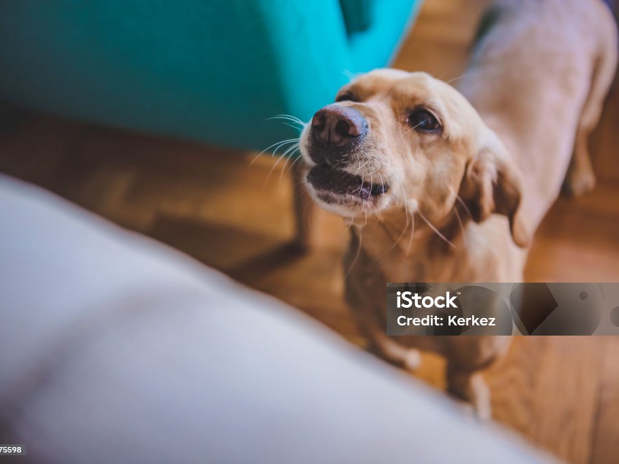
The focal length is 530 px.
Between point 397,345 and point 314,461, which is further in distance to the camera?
point 397,345

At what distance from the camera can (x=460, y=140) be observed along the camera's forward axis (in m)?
0.37

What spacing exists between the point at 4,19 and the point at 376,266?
495mm

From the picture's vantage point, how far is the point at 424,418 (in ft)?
0.91

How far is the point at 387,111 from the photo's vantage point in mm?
364

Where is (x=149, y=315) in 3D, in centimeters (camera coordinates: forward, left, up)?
(30, 9, -5)

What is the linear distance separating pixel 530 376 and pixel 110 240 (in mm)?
480

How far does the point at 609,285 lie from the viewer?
0.44 m

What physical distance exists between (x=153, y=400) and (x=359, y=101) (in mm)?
242

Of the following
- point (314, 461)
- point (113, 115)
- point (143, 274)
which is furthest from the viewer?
point (113, 115)

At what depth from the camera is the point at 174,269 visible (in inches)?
13.0

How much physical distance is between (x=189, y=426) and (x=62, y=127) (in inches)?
35.4

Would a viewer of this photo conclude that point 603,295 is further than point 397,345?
No

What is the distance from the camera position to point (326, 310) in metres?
0.77

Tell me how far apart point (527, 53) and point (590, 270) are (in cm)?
21

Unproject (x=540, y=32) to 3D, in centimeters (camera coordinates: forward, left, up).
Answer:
(45, -20, 17)

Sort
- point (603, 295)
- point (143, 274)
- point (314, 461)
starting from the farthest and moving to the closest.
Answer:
1. point (603, 295)
2. point (143, 274)
3. point (314, 461)

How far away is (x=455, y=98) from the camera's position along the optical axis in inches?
14.8

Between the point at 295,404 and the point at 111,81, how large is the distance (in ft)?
1.53

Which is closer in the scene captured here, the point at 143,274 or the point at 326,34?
the point at 143,274

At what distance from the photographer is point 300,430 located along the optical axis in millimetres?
262

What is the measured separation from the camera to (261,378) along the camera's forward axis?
0.92 feet

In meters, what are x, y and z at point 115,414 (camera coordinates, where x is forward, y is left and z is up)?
(0.27, 0.10, -0.09)
